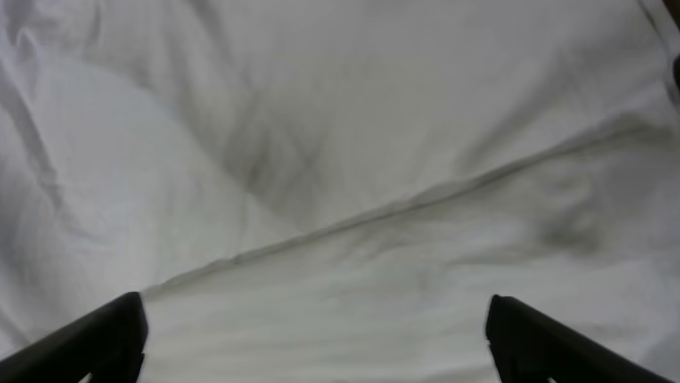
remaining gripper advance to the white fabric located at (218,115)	12.8 cm
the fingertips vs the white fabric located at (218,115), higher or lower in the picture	Lower
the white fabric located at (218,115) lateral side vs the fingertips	Left
